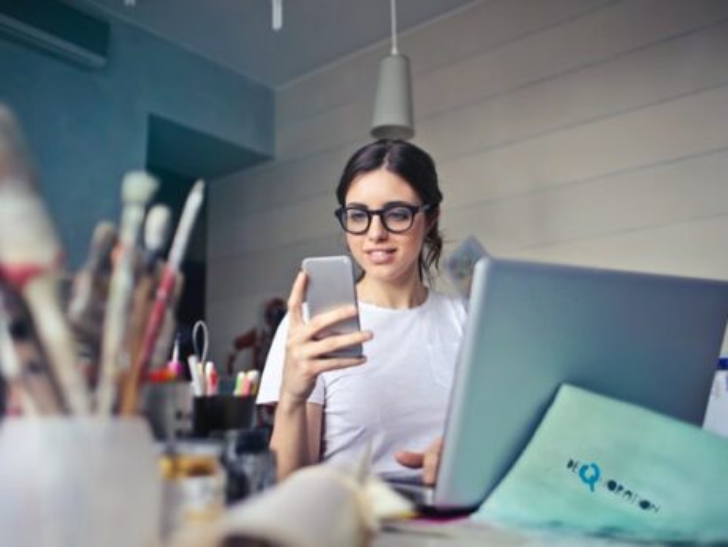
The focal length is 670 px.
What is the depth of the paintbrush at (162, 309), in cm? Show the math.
Edges: (200, 179), (124, 414)
Real span parallel to the image plane ≈ 17.1 cm
Apparent span = √((200 − 124)² + (414 − 179)²) = 247 px
Depth = focal length × real span ÷ apparent span = 670 × 17.1 ÷ 247 = 46.4 cm
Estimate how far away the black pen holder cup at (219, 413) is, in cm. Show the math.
Edges: (192, 415), (252, 415)
Real span parallel to the image plane ≈ 6.1 cm
Apparent span = 252 − 192 = 60 px
Depth = focal length × real span ÷ apparent span = 670 × 6.1 ÷ 60 = 68.1 cm
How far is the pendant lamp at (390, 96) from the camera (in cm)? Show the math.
Edges: (396, 54), (392, 138)
Real span parallel to the image plane ≈ 30.2 cm
Apparent span = √((396 − 392)² + (138 − 54)²) = 84 px
Depth = focal length × real span ÷ apparent span = 670 × 30.2 ÷ 84 = 240.9 cm
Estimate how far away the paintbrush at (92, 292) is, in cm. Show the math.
Edges: (109, 220), (86, 378)
Real span parallel to the image plane ≈ 10.6 cm
Apparent span = √((109 − 86)² + (378 − 220)²) = 160 px
Depth = focal length × real span ÷ apparent span = 670 × 10.6 ÷ 160 = 44.4 cm
